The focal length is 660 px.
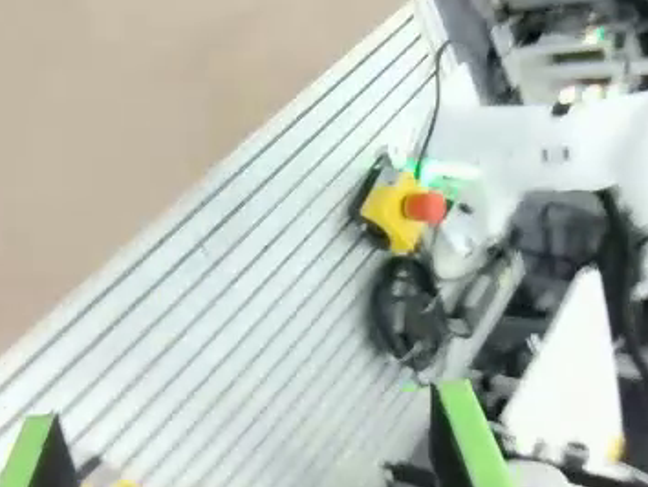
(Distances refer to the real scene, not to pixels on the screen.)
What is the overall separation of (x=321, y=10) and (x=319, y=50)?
0.037 m

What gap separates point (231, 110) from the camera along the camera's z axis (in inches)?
19.55

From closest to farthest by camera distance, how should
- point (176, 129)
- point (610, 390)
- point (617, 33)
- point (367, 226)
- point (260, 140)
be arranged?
point (176, 129) < point (260, 140) < point (367, 226) < point (610, 390) < point (617, 33)

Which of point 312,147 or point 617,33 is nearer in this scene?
point 312,147

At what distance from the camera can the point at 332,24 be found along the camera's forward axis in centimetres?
57.3

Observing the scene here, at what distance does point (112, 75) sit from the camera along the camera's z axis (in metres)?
0.417

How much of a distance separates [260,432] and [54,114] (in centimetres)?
48.0

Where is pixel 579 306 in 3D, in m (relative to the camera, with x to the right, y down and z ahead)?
(0.482, 0.119, 1.187)

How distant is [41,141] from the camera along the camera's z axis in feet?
1.260

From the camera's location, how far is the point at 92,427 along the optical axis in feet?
1.904

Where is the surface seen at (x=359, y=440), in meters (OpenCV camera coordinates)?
(0.053, 0.269, 0.885)

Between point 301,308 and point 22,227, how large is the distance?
436mm

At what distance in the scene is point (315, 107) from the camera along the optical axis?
763 mm

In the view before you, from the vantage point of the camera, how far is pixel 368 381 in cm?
88.6

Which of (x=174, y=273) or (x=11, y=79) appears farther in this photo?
(x=174, y=273)

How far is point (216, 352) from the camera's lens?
0.688 meters

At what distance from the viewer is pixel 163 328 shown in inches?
24.98

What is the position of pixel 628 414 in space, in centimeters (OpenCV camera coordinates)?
(88.0, 48.5, 172.6)

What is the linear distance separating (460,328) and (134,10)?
71.6cm

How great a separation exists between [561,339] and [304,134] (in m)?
0.653

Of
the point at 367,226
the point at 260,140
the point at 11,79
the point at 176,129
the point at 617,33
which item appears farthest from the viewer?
the point at 617,33

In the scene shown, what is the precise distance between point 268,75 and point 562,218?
263.2 centimetres

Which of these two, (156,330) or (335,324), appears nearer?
(156,330)
